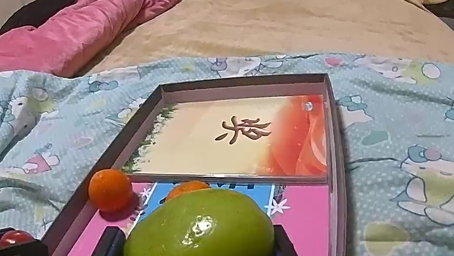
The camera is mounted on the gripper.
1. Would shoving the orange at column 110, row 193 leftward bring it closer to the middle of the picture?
no
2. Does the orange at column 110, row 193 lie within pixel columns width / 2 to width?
no
